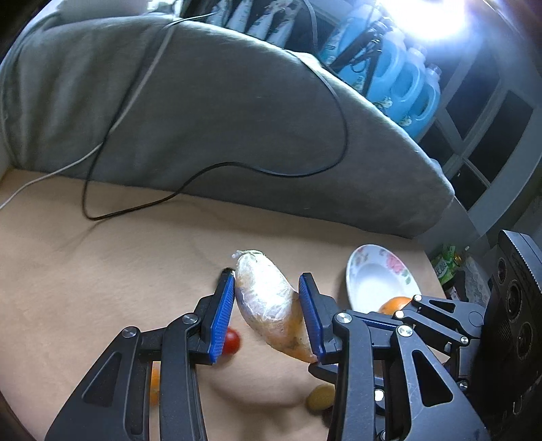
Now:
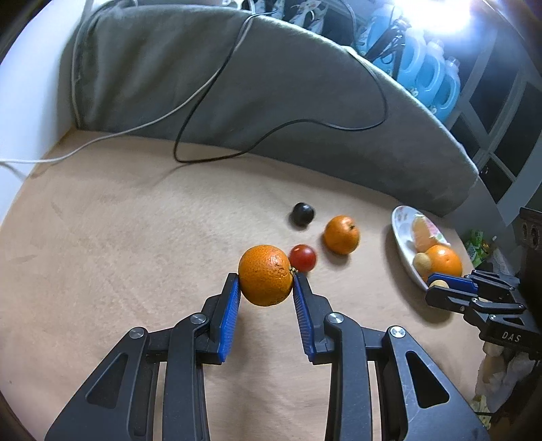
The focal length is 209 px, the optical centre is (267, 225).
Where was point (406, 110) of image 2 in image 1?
[374, 134]
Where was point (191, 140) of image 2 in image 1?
[116, 182]
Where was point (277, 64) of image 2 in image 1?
[205, 86]
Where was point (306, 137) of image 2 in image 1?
[245, 174]
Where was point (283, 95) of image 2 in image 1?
[213, 125]
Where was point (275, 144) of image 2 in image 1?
[208, 183]
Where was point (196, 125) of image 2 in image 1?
[119, 165]
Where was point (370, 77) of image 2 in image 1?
[329, 95]
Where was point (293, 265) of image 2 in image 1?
hidden
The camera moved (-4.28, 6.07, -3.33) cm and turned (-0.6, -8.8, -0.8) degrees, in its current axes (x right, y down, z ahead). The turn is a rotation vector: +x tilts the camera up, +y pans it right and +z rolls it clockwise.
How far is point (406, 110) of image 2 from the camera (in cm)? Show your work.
In image 1: (374, 134)
Lens distortion: too large to triangulate
Estimated depth ~ 22.7 cm
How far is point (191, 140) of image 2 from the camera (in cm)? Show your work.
In image 1: (116, 182)
Lens distortion: too large to triangulate
Estimated depth ~ 25.9 cm
